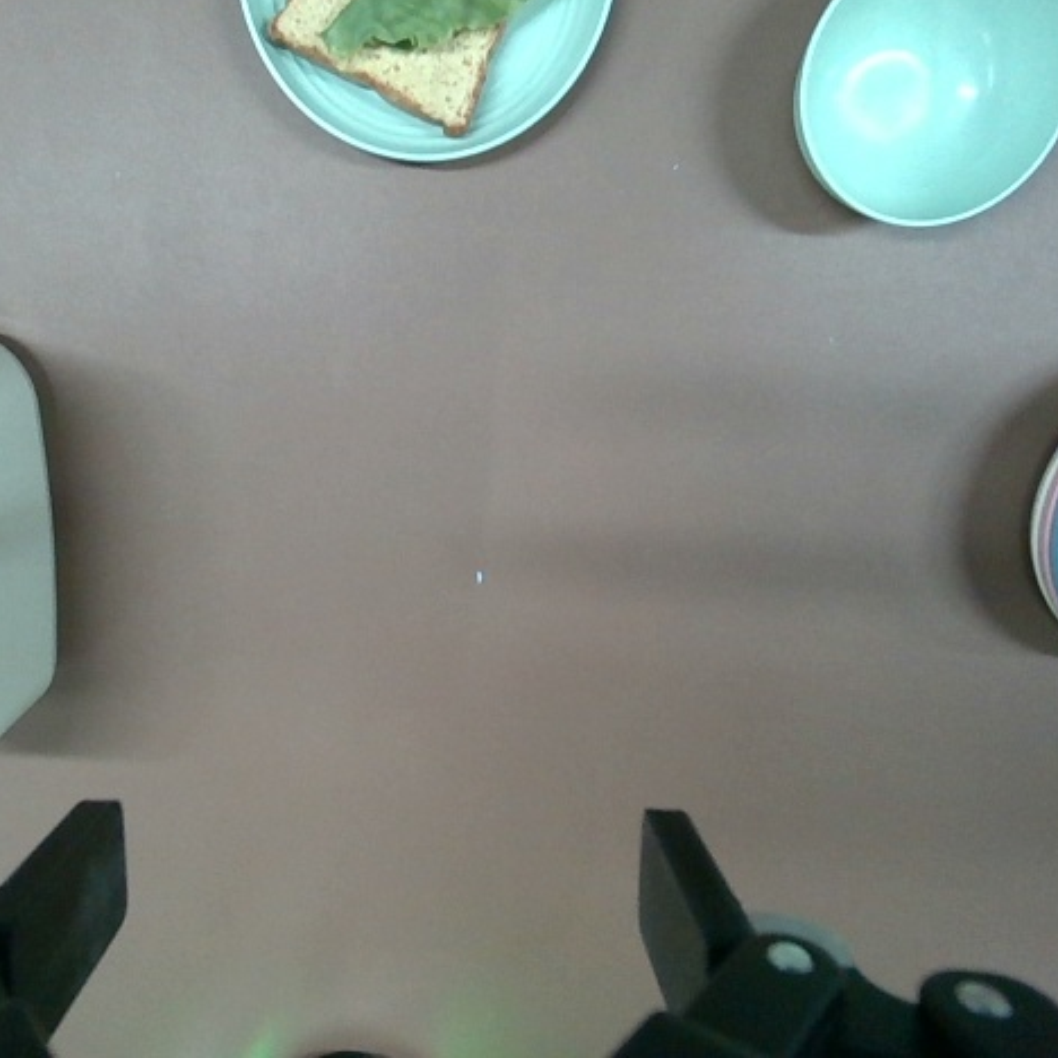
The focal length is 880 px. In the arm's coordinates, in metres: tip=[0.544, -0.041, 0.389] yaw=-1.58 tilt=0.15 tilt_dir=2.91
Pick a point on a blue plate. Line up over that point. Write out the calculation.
Blue plate: pixel (550, 39)
Where the gripper would land: (442, 479)
Gap right in the image ≈ 0.064 m
Gap up in the image ≈ 0.244 m
Image right, in the arm's axes = (cos(yaw), sin(yaw)) = (cos(-1.58), sin(-1.58)) = (-0.009, -1.000)
Image up, in the arm's axes = (-sin(yaw), cos(yaw)) = (1.000, -0.009)
Move = gap right · image right + gap up · image up = 0.064 · (-0.009, -1.000) + 0.244 · (1.000, -0.009) = (0.243, -0.066) m
Goal = tip + move = (0.544, -0.041) + (0.243, -0.066) = (0.787, -0.107) m
Distance to move = √(0.243² + (-0.066)²) = 0.252 m
Already lined up (within 0.02 m)? 0.252 ≥ 0.02, so no
